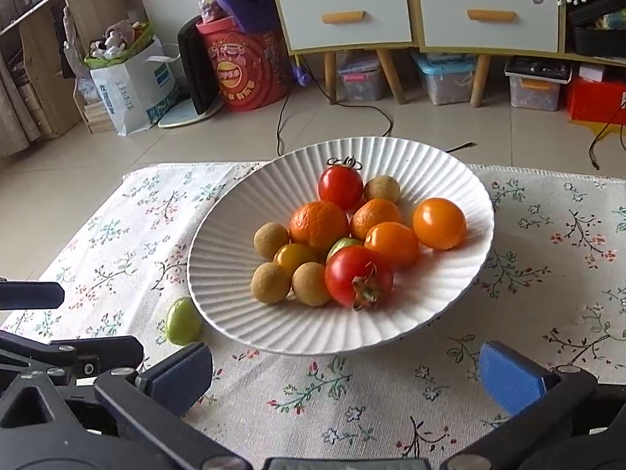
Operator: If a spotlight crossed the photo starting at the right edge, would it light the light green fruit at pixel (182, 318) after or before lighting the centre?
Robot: after
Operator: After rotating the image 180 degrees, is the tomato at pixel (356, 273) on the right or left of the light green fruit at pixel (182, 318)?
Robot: left
